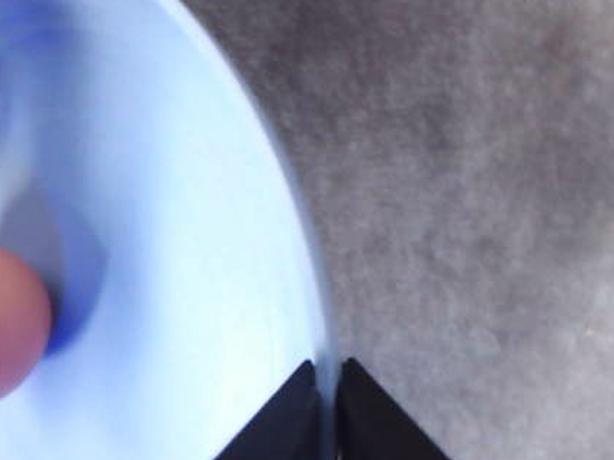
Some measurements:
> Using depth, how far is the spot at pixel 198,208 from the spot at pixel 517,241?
The distance is about 8.6 centimeters.
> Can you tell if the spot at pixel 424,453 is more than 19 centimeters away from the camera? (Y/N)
N
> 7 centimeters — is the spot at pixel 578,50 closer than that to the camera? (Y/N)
N
